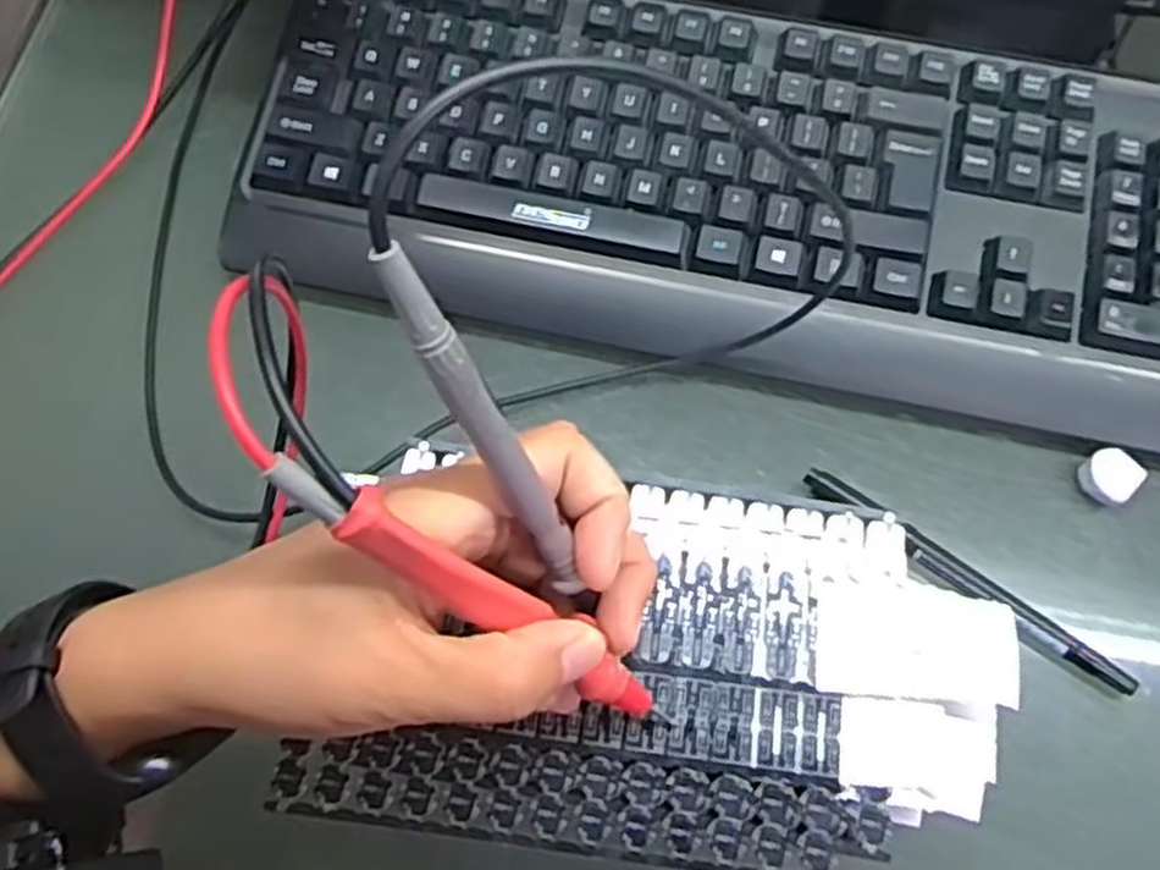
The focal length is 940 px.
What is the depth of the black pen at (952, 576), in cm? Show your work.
Opposite edges: (805, 474), (1132, 695)
Actual span across the line of sight ~ 15.1 cm
Span in the image = sqrt((1132 - 805)**2 + (695 - 474)**2) = 395 px
Depth = focal length * actual span / span in the image = 940 * 15.1 / 395 = 35.9 cm
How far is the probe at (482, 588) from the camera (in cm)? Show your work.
Opposite edges: (273, 462), (662, 716)
Actual span across the line of sight ~ 11.9 cm
Span in the image = sqrt((662 - 273)**2 + (716 - 462)**2) = 465 px
Depth = focal length * actual span / span in the image = 940 * 11.9 / 465 = 24.1 cm
